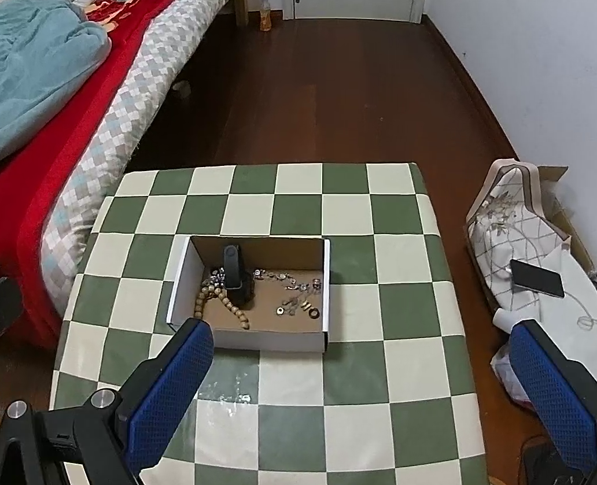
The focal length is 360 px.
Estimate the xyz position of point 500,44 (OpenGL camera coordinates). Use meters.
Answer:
(0.764, 0.778, -1.074)

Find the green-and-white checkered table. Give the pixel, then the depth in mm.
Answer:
[375, 406], 369 mm

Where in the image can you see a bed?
(45, 88)

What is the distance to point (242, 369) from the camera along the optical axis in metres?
0.406

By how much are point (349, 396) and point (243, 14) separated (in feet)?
7.477

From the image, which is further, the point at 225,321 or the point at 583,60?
the point at 583,60

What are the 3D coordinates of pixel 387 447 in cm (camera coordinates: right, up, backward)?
(8.9, -22.9, -34.0)

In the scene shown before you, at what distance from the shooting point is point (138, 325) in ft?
1.449

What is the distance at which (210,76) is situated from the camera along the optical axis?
1622mm

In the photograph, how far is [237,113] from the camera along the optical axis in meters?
1.416

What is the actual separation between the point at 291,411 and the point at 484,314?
70.2 centimetres

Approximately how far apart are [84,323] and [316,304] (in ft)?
1.118

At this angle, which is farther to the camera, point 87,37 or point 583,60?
point 87,37

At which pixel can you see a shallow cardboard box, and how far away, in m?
[181,284], 0.404 m

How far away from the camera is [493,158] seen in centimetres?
121.0

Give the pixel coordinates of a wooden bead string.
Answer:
(233, 304)

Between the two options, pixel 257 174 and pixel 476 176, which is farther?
pixel 476 176

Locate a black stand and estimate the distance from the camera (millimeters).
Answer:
(237, 276), 420 millimeters

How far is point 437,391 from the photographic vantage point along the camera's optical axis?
0.370 metres

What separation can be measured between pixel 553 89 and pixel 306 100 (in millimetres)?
989

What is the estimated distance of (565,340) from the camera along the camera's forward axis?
54.5 cm

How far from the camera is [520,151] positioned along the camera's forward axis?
3.460 feet
